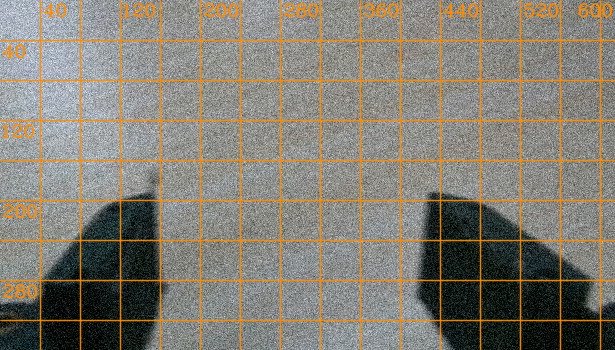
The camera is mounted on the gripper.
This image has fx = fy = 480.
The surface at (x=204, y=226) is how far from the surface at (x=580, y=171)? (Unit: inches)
5.3

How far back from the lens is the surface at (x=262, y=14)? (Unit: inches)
9.8

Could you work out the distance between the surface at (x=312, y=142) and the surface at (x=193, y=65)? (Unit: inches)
2.7

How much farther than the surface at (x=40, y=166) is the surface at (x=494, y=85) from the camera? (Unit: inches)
2.5

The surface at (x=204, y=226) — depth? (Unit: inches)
5.7

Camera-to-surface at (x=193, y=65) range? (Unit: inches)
8.2

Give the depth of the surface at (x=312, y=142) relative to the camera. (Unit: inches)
7.1

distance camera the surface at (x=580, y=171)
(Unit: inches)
7.2

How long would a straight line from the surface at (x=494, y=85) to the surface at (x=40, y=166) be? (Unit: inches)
7.4

